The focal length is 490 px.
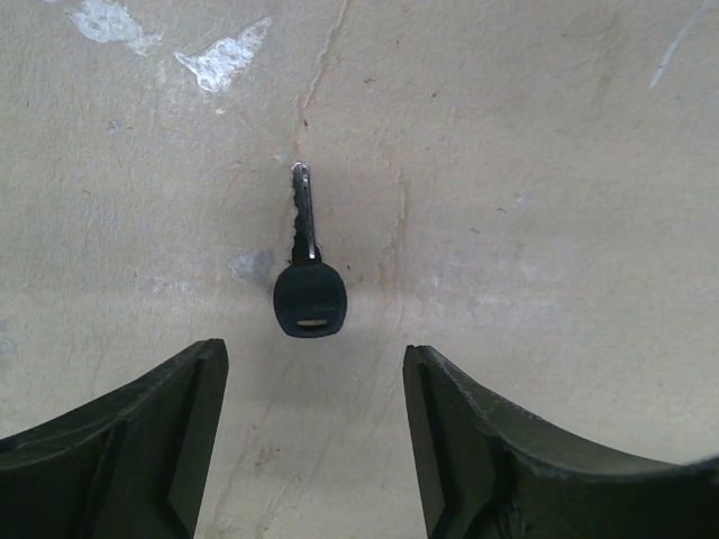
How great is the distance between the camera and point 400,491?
0.219 meters

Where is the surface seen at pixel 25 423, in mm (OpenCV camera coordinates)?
(-139, 64, 193)

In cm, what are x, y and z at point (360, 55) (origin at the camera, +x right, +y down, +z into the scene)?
(0.0, -6.7, 15.2)

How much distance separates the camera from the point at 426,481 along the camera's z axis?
0.376 feet

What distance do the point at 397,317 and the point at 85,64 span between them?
0.135m

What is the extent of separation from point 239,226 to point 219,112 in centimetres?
3.8

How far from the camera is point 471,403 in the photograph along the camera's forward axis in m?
0.093

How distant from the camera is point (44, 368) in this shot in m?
0.185

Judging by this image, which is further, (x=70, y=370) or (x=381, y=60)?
(x=70, y=370)

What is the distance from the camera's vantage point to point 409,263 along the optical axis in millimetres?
179

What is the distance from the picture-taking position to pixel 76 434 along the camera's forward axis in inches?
2.94

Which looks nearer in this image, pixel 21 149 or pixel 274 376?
pixel 21 149

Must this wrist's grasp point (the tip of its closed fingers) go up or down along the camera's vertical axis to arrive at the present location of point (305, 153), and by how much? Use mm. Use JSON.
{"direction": "up", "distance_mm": 64}

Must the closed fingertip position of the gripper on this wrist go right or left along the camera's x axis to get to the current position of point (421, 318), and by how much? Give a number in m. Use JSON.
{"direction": "right", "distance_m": 0.037}

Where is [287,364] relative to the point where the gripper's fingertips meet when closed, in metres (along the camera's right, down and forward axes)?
(-0.015, 0.012, 0.043)

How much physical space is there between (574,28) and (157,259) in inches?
6.24

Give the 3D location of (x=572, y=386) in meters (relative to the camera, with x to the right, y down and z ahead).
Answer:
(0.088, 0.049, 0.204)

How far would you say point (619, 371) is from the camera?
202 millimetres

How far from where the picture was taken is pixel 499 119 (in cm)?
16.2

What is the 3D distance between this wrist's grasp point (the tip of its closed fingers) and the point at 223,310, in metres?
0.051

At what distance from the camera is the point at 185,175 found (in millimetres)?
162

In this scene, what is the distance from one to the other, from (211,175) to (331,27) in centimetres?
6.1

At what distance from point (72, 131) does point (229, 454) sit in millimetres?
140

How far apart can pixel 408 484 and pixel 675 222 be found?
152mm

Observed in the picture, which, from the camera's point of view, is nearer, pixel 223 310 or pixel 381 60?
pixel 381 60
